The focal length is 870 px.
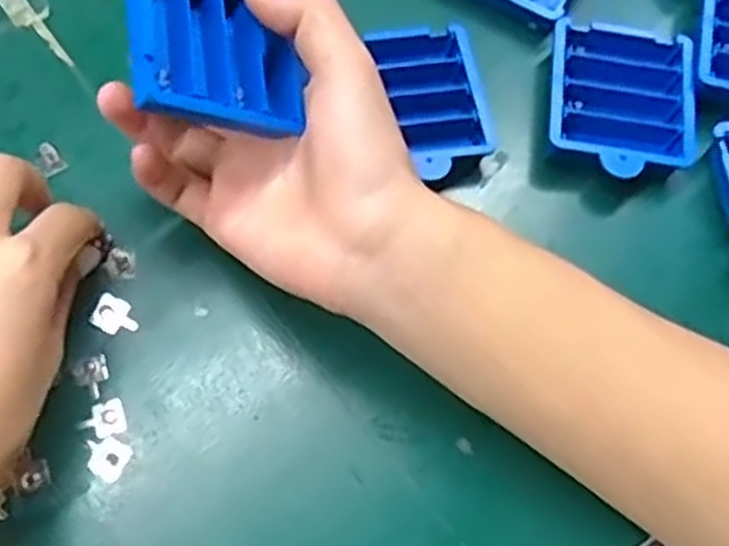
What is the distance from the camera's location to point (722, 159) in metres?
0.406

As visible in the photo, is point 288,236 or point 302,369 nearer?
point 288,236

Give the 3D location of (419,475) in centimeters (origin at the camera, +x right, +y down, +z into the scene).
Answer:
(2.2, 8.3, 35.8)

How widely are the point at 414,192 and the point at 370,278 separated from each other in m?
0.035

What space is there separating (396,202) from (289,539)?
0.142 meters

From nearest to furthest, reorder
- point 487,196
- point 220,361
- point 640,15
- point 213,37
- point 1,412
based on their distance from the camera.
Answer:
point 1,412 < point 213,37 < point 220,361 < point 487,196 < point 640,15

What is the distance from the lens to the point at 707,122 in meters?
0.418

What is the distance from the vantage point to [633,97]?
0.418 meters

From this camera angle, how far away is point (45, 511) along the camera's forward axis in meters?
0.341

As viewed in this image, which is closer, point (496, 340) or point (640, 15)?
point (496, 340)

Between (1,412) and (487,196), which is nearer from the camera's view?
(1,412)

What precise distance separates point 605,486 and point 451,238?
0.110 meters

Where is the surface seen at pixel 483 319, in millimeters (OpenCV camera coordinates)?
(42, 17, 315)

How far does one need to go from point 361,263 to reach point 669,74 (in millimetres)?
200

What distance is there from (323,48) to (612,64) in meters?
0.169

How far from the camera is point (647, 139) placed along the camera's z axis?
1.345 feet

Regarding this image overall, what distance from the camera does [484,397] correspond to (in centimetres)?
32.8

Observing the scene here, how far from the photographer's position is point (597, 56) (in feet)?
1.383

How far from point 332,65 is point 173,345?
140 mm

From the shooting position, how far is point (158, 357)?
1.208ft

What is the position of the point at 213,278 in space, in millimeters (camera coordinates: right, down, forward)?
(-68, 3, 385)

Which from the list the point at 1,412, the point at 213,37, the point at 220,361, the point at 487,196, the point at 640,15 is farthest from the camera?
the point at 640,15

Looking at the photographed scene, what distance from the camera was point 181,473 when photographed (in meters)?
0.349
